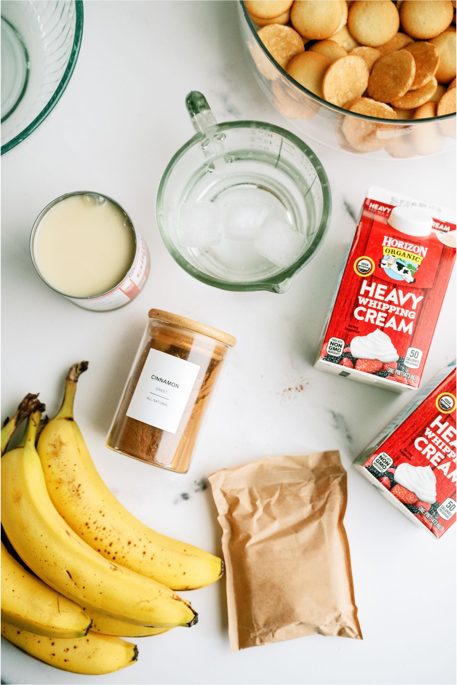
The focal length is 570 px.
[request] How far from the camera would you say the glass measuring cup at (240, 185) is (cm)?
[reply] Estimated at 45.9 centimetres.
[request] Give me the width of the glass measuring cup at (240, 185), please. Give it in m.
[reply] Best guess: 0.133 metres.
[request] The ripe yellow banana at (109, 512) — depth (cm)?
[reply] It's roughly 42.0 centimetres from the lens.
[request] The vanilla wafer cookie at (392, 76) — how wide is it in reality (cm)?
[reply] Looks like 4.0 centimetres.
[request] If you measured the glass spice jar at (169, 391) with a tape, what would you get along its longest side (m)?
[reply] Around 0.106 metres, longest side.
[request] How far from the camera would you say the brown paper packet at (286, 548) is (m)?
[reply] It's roughly 0.431 metres from the lens.
